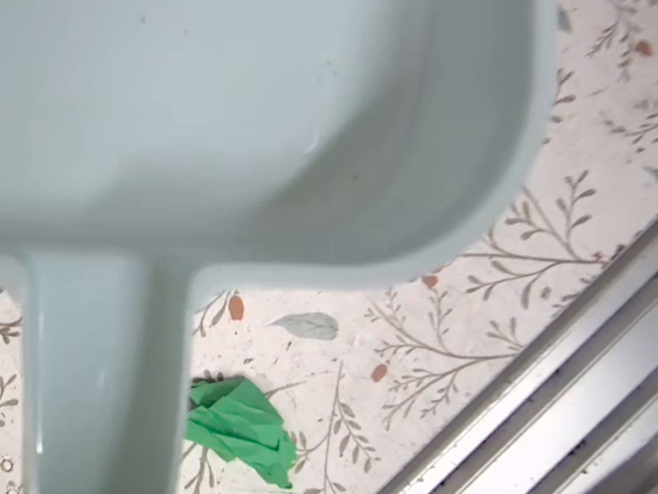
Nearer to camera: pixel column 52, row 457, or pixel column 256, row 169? Pixel column 52, row 457.
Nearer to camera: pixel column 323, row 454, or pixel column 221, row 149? Pixel column 221, row 149.
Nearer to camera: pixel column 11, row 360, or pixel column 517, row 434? Pixel column 11, row 360.
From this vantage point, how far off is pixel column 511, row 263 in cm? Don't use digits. Thirty-two centimetres.
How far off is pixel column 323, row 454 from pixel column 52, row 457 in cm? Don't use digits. Twenty-three centimetres.
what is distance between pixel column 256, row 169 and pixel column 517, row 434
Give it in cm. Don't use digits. Twenty-six centimetres.
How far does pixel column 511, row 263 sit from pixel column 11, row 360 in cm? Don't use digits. Twenty-three centimetres.
